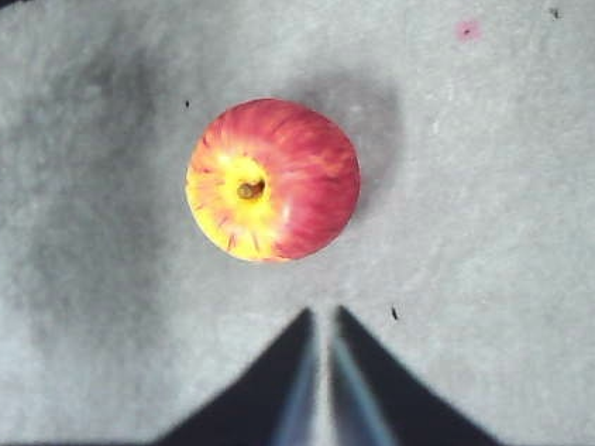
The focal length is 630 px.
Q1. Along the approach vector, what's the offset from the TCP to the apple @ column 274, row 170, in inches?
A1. Approx. 5.1in.

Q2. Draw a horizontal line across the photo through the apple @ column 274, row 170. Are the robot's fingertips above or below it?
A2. Below.

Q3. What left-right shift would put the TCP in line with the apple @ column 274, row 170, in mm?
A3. 21mm to the left.

